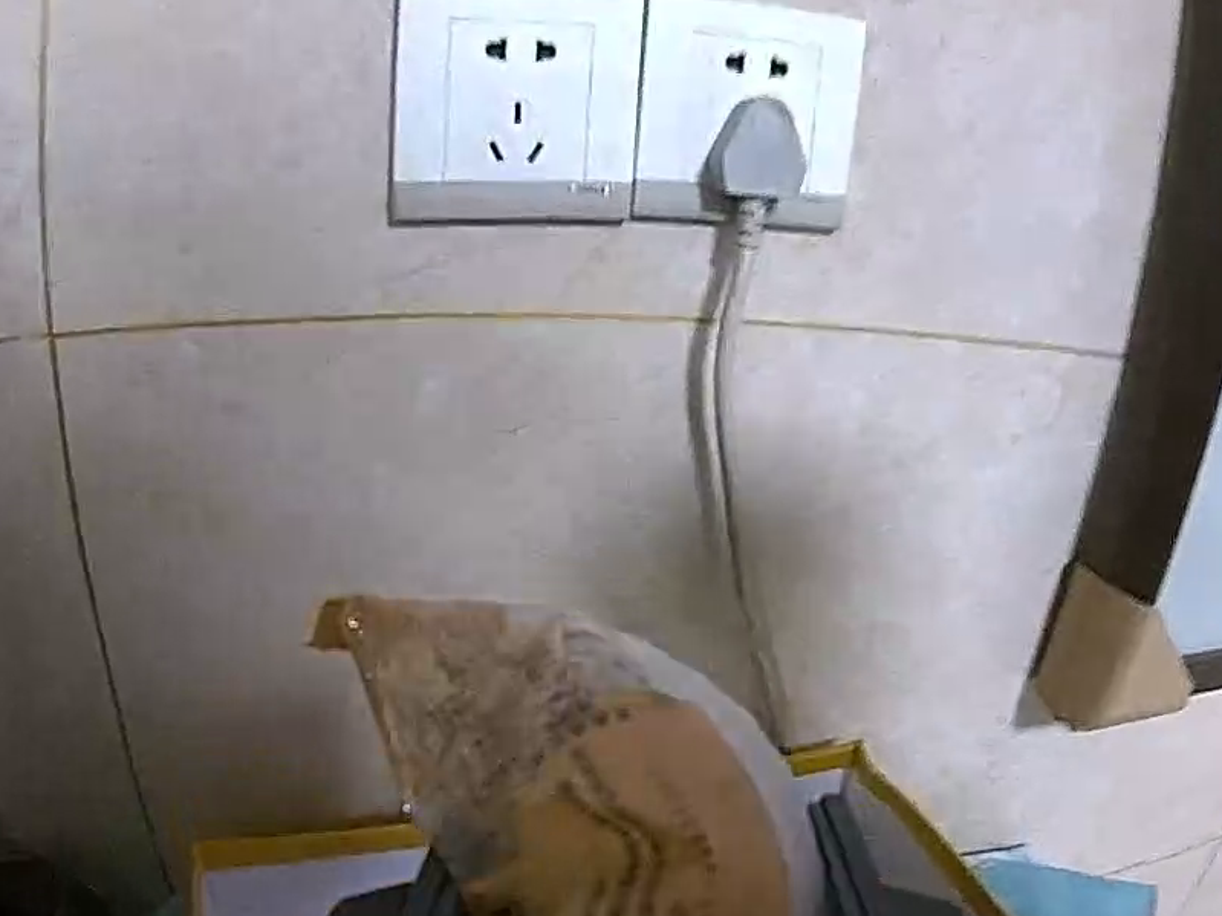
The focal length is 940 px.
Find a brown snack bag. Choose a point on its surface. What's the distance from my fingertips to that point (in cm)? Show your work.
Where the fingertips would meet: at (640, 823), depth ≈ 13.1 cm
Brown snack bag: at (606, 837), depth ≈ 9.1 cm
Forward = object depth - fingertip depth = 9.1 - 13.1 = -4.0 cm
Right of the fingertips ≈ -0.3 cm
Down from the fingertips ≈ -0.9 cm
Straight-line distance = √(forward² + right² + down²) = √((-4.0)² + (-0.3)² + (-0.9)²) = 4.1 cm
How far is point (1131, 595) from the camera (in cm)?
43.0
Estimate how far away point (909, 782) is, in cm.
51.6
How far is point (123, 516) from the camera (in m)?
0.327
